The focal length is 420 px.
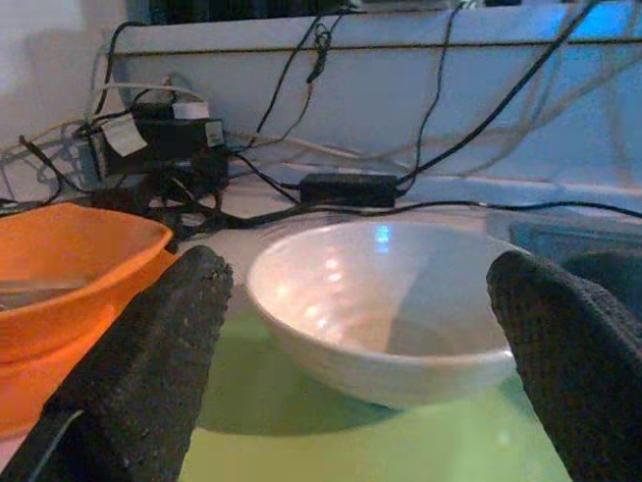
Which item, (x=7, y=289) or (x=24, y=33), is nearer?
(x=7, y=289)

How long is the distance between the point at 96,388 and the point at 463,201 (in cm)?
52.9

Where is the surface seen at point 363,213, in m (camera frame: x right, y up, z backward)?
(0.055, 0.035, -0.531)

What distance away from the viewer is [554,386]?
7.4cm

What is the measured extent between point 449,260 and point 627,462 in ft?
0.691

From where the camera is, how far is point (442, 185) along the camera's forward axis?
0.557m

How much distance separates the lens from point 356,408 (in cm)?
21.8

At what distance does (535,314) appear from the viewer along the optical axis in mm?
81

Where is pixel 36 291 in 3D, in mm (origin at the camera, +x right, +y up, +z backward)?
(-204, -37, -298)

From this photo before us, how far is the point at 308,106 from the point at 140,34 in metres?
0.311

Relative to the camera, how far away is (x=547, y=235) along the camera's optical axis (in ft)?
1.502

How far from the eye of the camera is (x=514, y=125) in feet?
1.627

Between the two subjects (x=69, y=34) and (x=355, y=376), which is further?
(x=69, y=34)

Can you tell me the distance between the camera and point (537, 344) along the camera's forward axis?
8.0 cm

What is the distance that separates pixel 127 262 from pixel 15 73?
48.4cm

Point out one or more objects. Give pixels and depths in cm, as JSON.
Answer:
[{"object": "white bowl", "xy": [389, 315], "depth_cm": 26.7}]

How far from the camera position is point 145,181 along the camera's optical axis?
1.437 feet

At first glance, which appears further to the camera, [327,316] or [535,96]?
[535,96]
